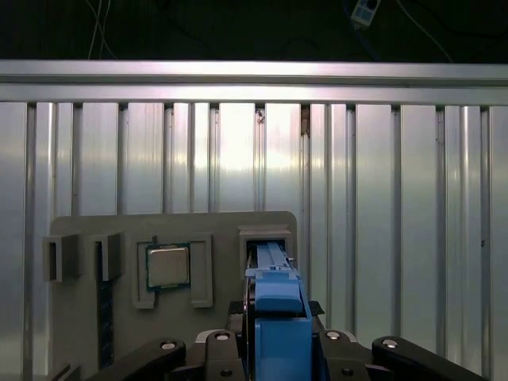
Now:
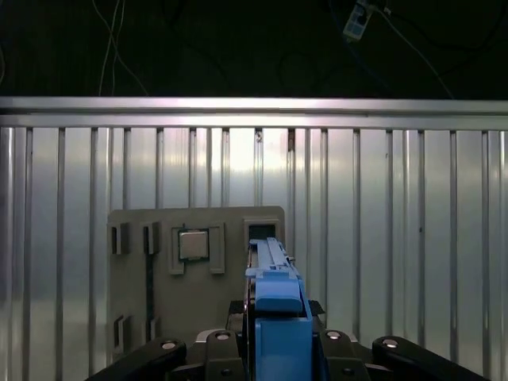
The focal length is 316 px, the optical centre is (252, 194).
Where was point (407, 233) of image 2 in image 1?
[466, 249]
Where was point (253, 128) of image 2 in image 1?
[253, 103]
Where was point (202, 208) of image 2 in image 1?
[180, 214]
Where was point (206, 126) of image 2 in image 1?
[188, 100]
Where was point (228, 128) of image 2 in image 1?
[217, 103]
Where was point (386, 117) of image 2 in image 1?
[436, 89]
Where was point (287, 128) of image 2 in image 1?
[300, 103]
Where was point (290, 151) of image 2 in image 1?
[303, 135]
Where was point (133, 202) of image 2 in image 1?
[85, 208]
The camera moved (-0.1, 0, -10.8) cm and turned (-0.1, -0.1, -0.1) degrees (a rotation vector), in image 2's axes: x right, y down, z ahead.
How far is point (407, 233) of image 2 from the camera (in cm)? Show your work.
Match in image 1: (466, 249)
Lens distortion: small
Without the rotation = (466, 249) rotated by (0.1, 0.1, 0.1) degrees = (467, 249)
Disparity in x = 467 − 407 = 60 px
Pixels from centre = 467 − 252 = 215 px
Depth = (focal length × move right − pixels from centre × move ahead) / disparity = (316 × (-0.1) − 215 × (-10.8)) / 60 = (-31.6 − (-2322)) / 60 = 2290.4 / 60 = 38.2 cm
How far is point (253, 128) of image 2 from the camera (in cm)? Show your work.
Match in image 1: (253, 103)
Lens distortion: small
Without the rotation = (253, 103) rotated by (0.1, 0.1, 0.1) degrees = (254, 102)
Disparity in y = 102 − 128 = -26 px
Pixels from centre = 102 − 194 = -92 px
Depth = (focal length × move down − pixels from centre × move ahead) / disparity = (316 × 0 − (-92) × (-10.8)) / (-26) = (0 − 993.6) / (-26) = -993.6 / (-26) = 38.2 cm
